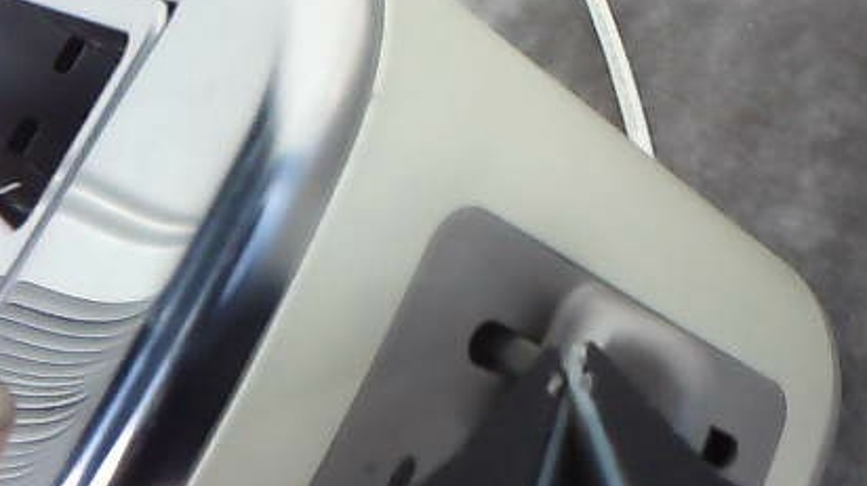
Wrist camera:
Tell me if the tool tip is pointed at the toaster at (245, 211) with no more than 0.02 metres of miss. no
